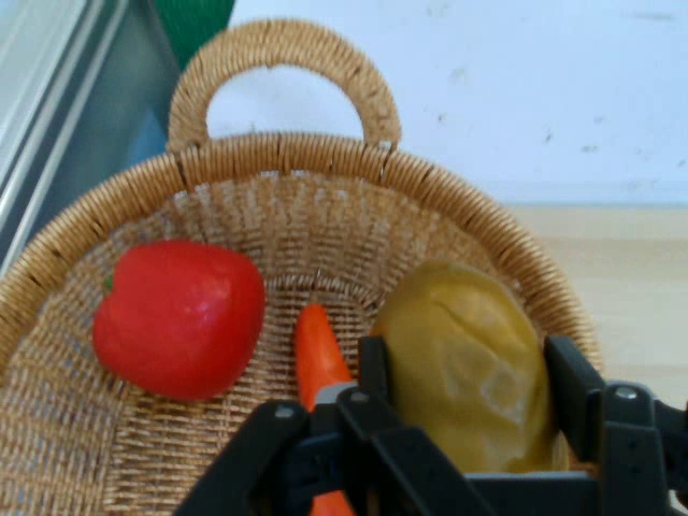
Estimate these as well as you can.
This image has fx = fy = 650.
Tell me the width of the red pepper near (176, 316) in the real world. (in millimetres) 70 mm
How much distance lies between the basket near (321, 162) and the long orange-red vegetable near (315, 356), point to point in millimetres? Roughly 94 mm.
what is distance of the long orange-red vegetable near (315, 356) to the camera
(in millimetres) I'd estimate 304 mm.
